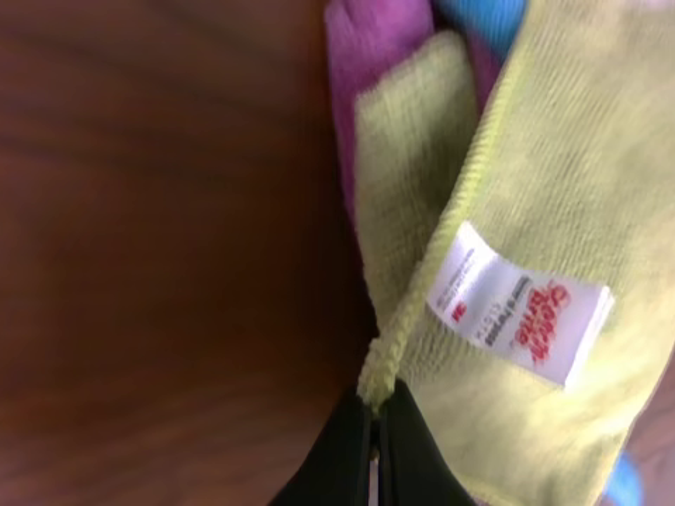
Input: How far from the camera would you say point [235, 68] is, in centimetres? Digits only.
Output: 16
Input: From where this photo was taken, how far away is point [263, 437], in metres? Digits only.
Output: 0.15
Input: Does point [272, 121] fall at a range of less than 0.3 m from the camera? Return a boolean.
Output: true
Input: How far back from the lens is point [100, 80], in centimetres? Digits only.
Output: 13
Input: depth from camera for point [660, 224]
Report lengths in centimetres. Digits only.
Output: 15
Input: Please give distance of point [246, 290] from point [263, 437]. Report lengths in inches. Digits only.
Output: 2
